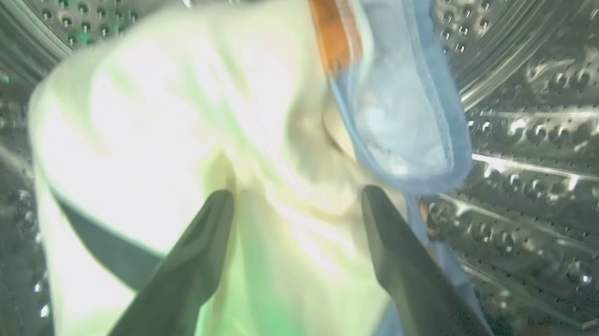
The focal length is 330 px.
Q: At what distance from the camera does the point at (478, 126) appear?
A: ~12.0 inches
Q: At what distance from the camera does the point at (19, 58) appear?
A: ~10.6 inches
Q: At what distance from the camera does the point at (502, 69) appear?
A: ~11.5 inches
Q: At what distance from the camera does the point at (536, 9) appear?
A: ~10.1 inches
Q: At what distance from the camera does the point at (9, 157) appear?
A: ~9.7 inches
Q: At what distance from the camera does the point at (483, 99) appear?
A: ~12.0 inches
